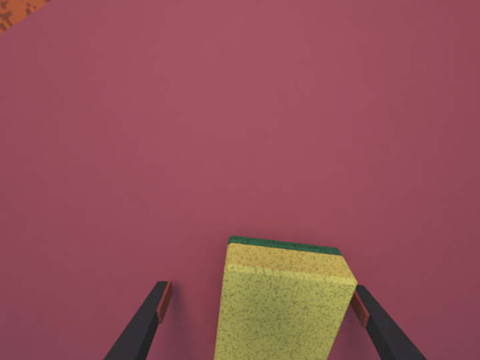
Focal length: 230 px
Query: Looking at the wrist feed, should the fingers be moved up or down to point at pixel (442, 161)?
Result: up
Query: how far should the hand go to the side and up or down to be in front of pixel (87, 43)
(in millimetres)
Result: 78 left, 126 up
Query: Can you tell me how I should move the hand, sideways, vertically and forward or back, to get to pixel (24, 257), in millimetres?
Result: 148 left, 8 up, 13 forward
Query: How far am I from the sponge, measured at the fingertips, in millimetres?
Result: 21
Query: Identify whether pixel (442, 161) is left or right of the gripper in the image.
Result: right
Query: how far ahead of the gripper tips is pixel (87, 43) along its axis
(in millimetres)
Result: 11
